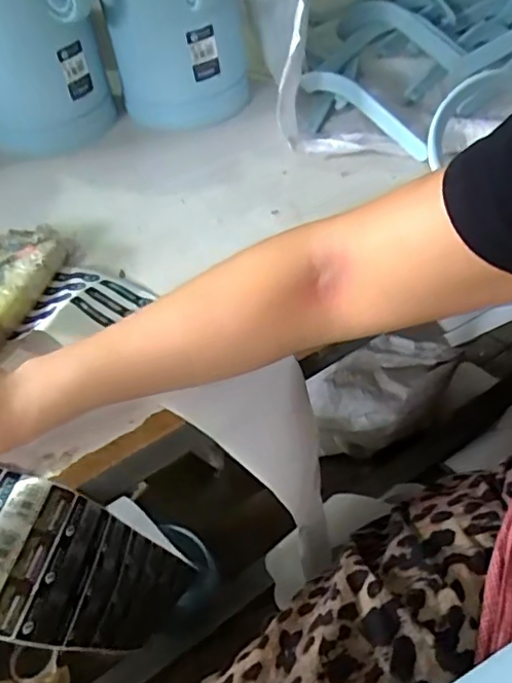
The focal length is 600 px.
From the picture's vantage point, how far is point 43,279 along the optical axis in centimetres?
54.2

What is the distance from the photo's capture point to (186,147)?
2.306ft

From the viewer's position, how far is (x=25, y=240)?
560 mm

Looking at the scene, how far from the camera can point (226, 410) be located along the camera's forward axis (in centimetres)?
46.4

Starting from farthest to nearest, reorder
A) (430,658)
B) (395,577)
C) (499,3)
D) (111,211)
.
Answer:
(499,3)
(111,211)
(395,577)
(430,658)

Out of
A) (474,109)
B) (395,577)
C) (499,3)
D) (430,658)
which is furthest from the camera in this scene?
(499,3)

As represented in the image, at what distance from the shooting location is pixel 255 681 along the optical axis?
37.4cm

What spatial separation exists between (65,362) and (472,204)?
286 millimetres

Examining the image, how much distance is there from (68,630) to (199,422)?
0.177m

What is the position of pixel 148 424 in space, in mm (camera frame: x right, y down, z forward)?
(-80, 63, 455)

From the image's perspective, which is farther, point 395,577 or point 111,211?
point 111,211

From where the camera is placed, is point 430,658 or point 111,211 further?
point 111,211

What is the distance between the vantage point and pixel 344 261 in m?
0.364

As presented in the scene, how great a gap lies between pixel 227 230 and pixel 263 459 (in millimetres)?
241

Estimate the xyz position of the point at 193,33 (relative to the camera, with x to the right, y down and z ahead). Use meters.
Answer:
(-0.065, -0.328, 0.649)

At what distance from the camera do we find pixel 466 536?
0.445 meters

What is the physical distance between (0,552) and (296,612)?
207 millimetres

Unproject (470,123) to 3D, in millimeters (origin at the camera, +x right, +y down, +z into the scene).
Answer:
(239, -241, 657)

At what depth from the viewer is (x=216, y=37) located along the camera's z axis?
666 millimetres

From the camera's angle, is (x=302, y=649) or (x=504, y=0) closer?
(x=302, y=649)

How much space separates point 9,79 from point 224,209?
0.903 feet

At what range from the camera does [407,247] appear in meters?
0.317

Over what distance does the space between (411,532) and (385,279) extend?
0.772 ft
